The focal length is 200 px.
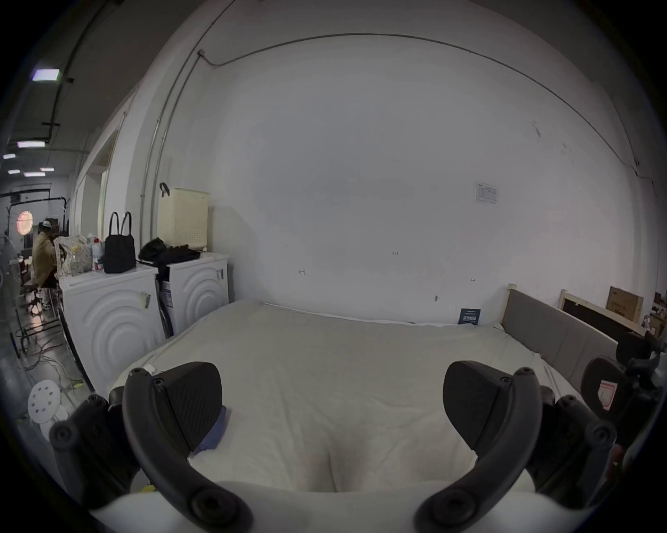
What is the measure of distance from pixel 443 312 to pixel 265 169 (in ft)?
5.639

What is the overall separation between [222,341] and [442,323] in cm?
138.8

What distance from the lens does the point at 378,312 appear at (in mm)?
1345

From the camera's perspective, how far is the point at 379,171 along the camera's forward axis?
3.968 ft

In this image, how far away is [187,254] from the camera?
1.042 metres

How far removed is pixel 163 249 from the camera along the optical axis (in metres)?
0.942

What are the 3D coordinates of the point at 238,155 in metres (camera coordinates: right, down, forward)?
(-0.809, -0.954, 1.383)

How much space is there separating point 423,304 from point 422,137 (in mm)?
1195

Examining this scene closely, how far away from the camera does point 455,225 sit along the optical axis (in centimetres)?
116.5

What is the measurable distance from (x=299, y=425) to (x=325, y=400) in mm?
137

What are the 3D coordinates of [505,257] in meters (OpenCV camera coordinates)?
(1.288, -0.072, 1.107)

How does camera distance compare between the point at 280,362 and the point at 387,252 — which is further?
the point at 387,252

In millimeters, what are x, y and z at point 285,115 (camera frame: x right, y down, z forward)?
(-388, -1230, 1260)

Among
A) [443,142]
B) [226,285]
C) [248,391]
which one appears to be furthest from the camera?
[226,285]

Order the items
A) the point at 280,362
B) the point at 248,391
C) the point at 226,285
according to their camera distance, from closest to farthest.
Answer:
1. the point at 248,391
2. the point at 280,362
3. the point at 226,285

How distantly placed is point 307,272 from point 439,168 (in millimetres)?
1196

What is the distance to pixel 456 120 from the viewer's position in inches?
40.06

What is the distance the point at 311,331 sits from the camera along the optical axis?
103.8 centimetres

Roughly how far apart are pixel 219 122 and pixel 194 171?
54.9cm

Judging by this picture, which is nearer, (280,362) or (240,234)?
(280,362)

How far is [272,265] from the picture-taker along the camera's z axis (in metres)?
1.455

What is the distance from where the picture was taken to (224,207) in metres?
1.476

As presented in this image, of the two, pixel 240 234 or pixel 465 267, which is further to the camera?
pixel 240 234
